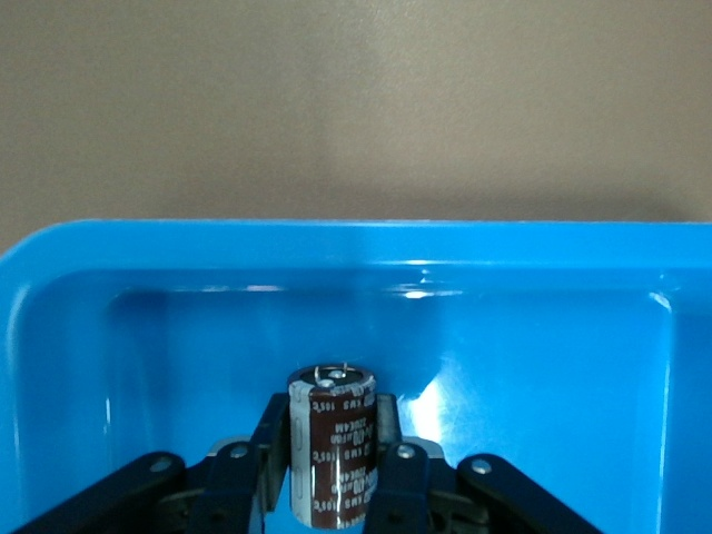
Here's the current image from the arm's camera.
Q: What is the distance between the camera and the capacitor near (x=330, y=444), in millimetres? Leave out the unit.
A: 133
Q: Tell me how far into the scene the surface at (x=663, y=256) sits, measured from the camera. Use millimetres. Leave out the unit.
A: 133
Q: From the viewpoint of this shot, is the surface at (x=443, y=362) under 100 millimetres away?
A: no
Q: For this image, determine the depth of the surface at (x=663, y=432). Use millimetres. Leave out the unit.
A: 171
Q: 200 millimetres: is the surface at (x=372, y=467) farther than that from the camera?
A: no
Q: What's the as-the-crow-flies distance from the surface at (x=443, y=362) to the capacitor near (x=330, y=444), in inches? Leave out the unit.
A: 2.1
